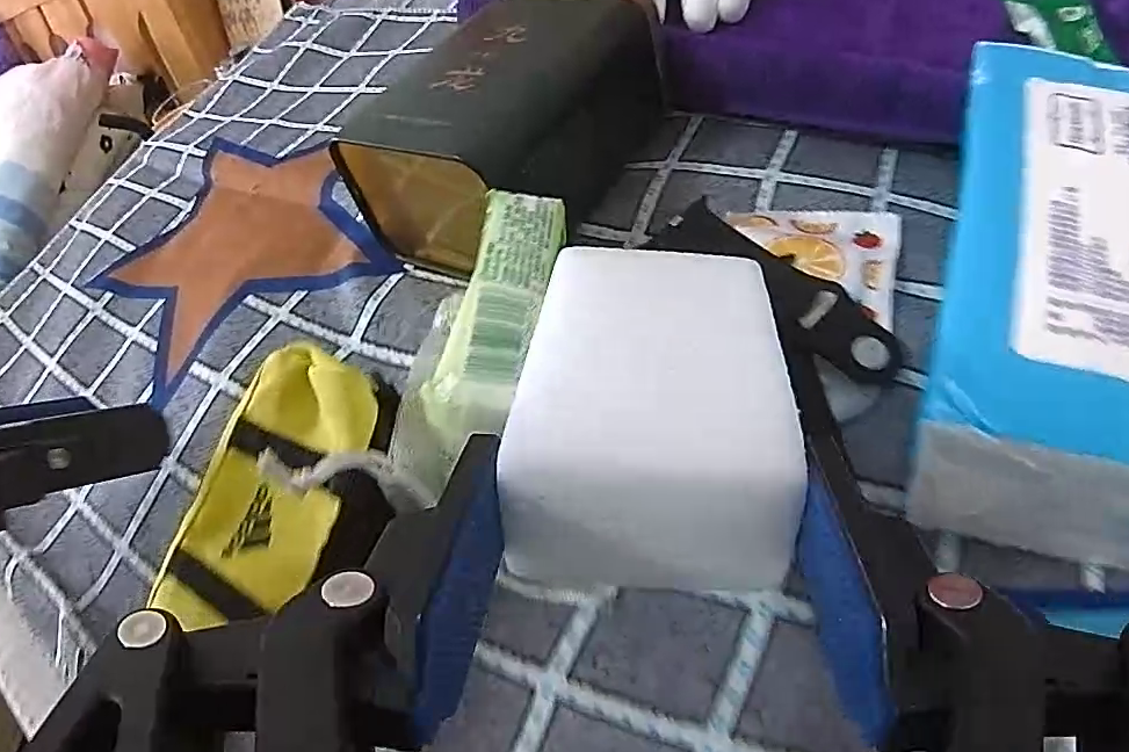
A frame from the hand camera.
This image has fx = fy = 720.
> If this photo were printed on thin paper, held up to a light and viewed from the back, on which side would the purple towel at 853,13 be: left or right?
left
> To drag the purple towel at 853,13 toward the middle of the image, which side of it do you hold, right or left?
left
